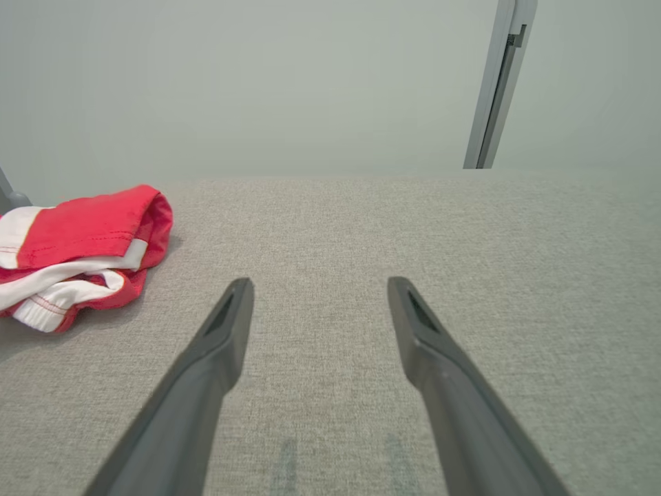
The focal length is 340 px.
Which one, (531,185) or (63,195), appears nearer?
(531,185)

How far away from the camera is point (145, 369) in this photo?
18.5 cm

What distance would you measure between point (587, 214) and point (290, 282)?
0.896ft

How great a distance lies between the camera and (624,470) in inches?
5.40

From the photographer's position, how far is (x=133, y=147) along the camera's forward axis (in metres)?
0.674

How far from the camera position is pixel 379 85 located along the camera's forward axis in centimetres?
62.5

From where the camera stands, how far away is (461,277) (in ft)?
0.772

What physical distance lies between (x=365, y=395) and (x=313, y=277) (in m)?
0.095

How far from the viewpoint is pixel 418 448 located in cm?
14.8

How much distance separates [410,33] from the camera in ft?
1.904

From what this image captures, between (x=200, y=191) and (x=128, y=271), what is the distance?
175mm

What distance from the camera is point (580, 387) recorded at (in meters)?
0.167

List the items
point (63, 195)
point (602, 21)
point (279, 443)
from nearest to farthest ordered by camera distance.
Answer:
point (279, 443), point (602, 21), point (63, 195)

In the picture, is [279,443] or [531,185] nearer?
[279,443]

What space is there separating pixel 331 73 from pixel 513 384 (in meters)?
0.589

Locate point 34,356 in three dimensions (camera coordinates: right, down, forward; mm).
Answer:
(-182, 66, 197)

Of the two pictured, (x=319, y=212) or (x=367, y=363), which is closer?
(x=367, y=363)

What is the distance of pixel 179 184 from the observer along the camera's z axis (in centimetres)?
41.5

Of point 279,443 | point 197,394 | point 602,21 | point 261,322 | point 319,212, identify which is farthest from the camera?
point 602,21

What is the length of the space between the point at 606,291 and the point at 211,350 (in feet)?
0.836

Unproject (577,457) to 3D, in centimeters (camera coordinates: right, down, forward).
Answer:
(11.0, 9.3, 14.3)

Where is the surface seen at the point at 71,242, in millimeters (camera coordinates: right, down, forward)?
(-163, -4, 208)

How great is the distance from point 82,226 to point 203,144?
0.502 m
